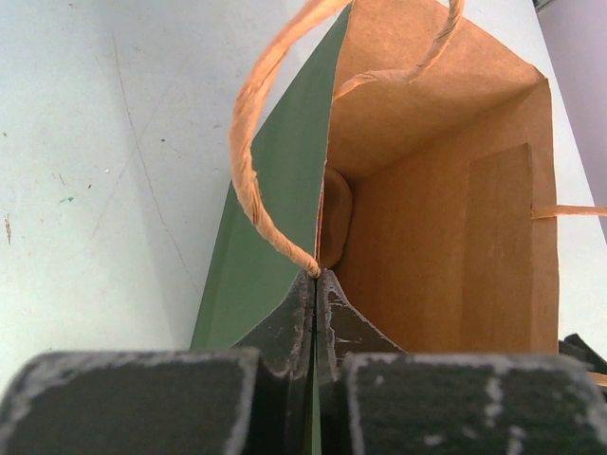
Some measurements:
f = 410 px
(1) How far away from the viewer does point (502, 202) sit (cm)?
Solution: 21.5
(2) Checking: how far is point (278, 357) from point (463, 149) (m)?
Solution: 0.213
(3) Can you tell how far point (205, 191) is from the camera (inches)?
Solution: 15.9
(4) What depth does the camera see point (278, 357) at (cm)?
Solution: 7.4
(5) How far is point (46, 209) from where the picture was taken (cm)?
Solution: 34.8
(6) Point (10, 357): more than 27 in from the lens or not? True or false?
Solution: false
